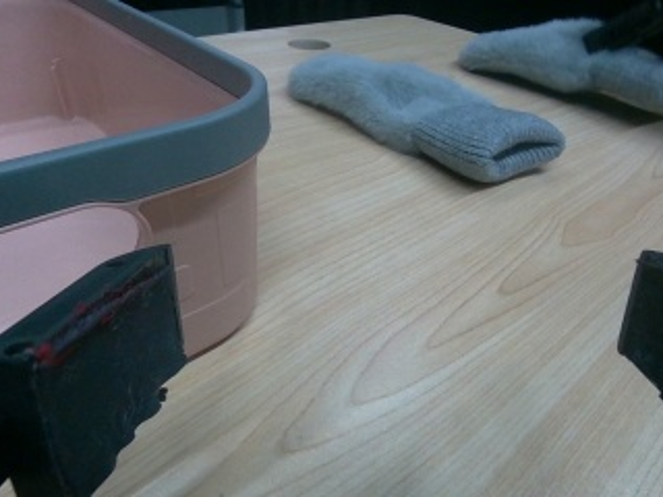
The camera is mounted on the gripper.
<question>At what distance from the camera does the point at (431, 452) appear?</question>
<answer>5.6 inches</answer>
<question>Straight-line distance, the point at (494, 330) to the point at (266, 106)?</question>
<answer>4.9 inches</answer>
<question>What depth does the camera see the point at (266, 106) at?</question>
<answer>5.4 inches</answer>
